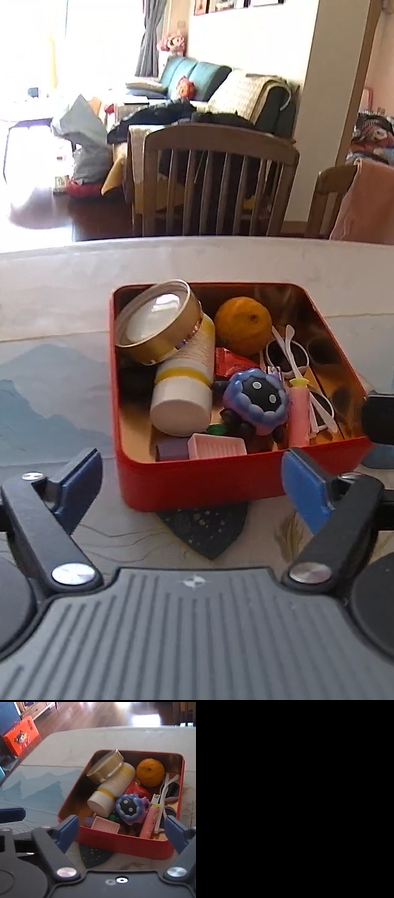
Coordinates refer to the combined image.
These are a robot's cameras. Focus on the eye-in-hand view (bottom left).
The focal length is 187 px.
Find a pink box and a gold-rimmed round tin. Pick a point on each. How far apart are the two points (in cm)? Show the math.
Pink box: at (105, 825), depth ≈ 29.0 cm
Gold-rimmed round tin: at (105, 767), depth ≈ 31.6 cm
Gap in the image plane ≈ 9.3 cm
Depth gap = 31.6 - 29.0 = 2.6 cm
Distance = √(gap in the image plane² + depth gap²) = √(9.3² + 2.6²) = 9.7 cm
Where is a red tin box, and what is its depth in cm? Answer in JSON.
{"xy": [126, 844], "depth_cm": 24.4}
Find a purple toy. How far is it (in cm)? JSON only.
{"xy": [131, 808], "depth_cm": 27.4}
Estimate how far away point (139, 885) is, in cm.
5.1
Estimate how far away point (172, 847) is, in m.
0.240
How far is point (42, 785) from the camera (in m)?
0.428
